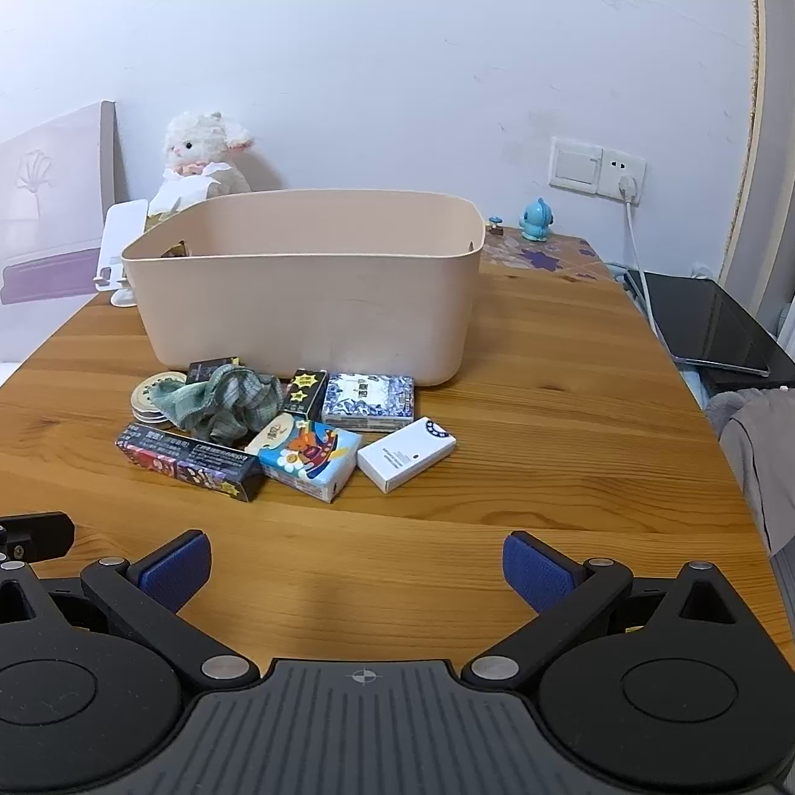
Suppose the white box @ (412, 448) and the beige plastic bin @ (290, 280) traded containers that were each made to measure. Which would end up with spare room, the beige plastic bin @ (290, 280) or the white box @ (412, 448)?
The white box.
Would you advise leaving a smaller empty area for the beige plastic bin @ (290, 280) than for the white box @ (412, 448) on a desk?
No.
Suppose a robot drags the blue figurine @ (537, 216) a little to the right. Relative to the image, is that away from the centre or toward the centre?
Away from the centre.
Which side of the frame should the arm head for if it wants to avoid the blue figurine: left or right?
Left.
